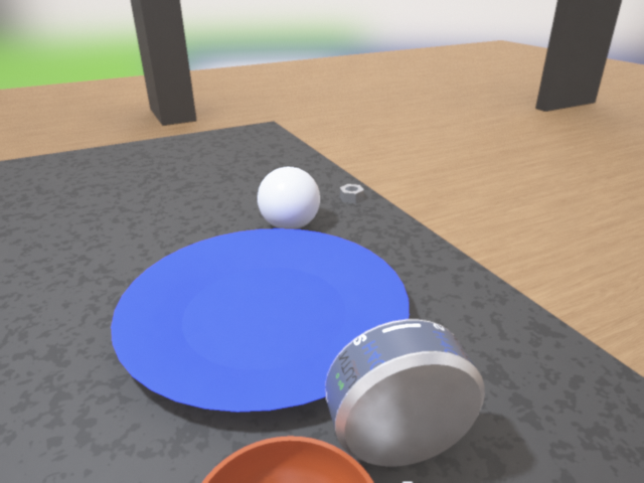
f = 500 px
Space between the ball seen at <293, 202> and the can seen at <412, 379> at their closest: 24.3 centimeters
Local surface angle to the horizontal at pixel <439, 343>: 21°
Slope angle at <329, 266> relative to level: 18°
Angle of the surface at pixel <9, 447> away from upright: 90°
